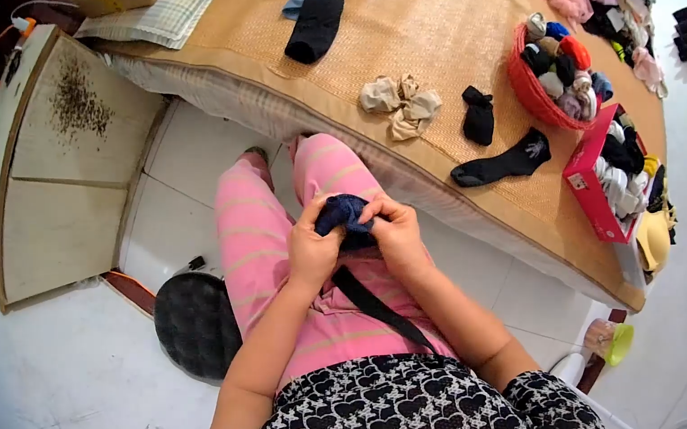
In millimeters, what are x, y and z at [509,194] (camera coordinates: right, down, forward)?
(335, -41, 491)

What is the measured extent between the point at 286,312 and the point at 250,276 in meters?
0.107

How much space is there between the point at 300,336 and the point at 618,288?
865mm

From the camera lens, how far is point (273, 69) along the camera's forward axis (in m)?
0.464

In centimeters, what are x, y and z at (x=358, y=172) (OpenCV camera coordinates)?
(2.4, -6.9, 45.6)

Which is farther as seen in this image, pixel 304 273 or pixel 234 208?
pixel 234 208

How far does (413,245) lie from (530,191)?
361 mm

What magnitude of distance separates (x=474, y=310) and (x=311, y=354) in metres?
0.226

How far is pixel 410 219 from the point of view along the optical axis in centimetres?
34.7

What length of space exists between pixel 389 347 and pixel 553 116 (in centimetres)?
54.5

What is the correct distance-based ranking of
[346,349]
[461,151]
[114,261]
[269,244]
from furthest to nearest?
[114,261] → [461,151] → [269,244] → [346,349]

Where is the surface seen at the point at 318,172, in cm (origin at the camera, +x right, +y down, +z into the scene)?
(-4.2, -7.0, 45.9)

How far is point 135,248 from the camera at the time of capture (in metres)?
0.908

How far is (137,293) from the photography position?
87.5 centimetres

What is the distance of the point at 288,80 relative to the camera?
1.529 feet

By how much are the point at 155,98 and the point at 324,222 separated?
893 millimetres

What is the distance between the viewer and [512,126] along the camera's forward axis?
1.635 feet

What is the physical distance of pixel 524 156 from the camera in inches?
19.46

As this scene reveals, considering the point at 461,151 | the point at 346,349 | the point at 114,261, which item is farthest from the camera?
the point at 114,261

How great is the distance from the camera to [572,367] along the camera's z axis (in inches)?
37.00

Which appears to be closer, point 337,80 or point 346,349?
point 346,349

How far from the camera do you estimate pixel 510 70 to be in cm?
49.2
